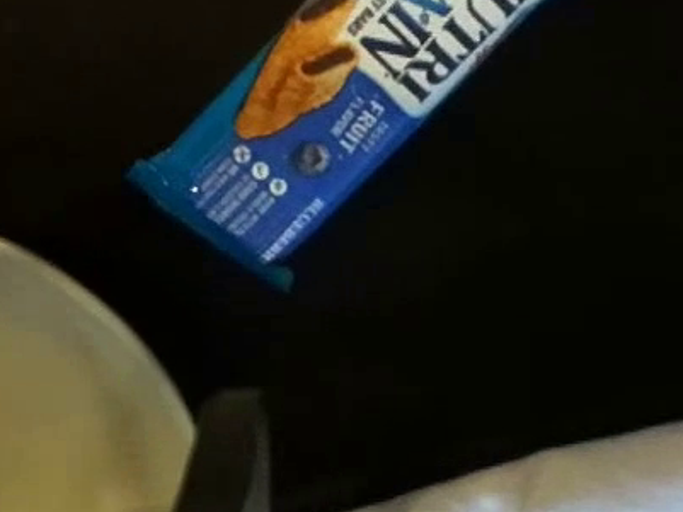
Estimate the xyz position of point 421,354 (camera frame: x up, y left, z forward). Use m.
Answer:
(-0.027, -0.022, 0.346)

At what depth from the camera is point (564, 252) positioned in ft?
1.098

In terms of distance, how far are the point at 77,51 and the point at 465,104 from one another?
102 mm

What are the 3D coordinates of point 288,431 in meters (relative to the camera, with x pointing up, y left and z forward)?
(-0.050, 0.015, 0.355)

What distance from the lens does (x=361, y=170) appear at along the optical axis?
12.72 inches

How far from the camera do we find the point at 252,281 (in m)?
0.342

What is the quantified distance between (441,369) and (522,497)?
4.3 centimetres

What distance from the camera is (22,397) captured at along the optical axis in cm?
33.9

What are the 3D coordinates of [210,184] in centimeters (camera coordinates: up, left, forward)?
(1.9, 3.4, 32.6)

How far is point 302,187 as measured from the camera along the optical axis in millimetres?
324

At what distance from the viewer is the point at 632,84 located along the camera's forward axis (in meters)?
0.321

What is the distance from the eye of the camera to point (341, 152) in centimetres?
32.1

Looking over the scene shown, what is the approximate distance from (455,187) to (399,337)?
1.77 inches

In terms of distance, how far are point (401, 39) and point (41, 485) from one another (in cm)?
15.8

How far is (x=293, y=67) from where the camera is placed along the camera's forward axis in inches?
12.39

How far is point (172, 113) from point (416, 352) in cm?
9.3

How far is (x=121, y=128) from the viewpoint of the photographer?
0.332 metres
